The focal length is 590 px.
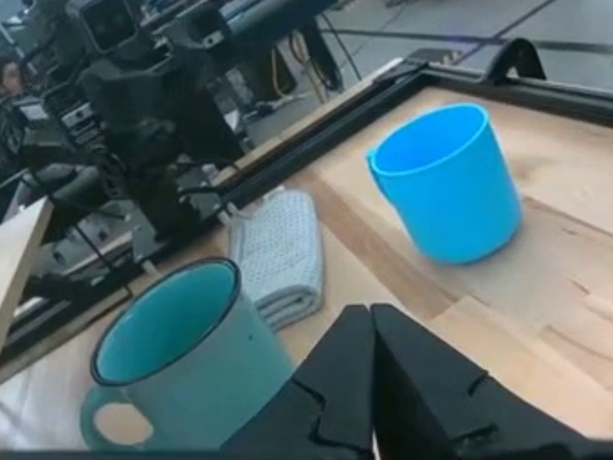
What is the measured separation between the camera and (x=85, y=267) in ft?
2.484

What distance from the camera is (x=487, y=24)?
3495mm

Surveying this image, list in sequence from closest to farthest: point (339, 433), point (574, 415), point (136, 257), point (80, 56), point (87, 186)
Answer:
point (339, 433)
point (574, 415)
point (80, 56)
point (136, 257)
point (87, 186)

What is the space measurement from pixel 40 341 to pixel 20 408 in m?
0.120

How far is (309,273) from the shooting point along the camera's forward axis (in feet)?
1.575

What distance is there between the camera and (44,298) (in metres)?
0.737

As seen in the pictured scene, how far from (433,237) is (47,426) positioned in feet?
1.286

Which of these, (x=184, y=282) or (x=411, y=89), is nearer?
(x=184, y=282)

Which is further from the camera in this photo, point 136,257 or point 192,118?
point 192,118

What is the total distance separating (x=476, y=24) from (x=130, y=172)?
3.398 metres

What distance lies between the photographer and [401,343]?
0.087m

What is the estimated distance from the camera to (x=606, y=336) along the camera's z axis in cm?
31.9

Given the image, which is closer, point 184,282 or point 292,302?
point 184,282

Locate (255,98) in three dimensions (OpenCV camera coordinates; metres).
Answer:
(-0.312, -0.802, 3.567)

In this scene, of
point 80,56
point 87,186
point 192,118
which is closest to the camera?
point 80,56

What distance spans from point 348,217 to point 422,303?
0.581 feet

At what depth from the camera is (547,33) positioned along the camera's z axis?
3001mm

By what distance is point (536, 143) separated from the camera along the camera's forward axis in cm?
51.2

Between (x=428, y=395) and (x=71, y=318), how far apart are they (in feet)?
2.306

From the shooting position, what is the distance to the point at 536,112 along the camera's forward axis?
21.91 inches

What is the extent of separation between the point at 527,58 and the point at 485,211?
31.3 cm

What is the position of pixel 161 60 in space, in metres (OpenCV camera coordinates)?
(-0.132, -0.154, 0.532)

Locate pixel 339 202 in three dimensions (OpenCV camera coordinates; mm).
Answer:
(35, -28, 609)
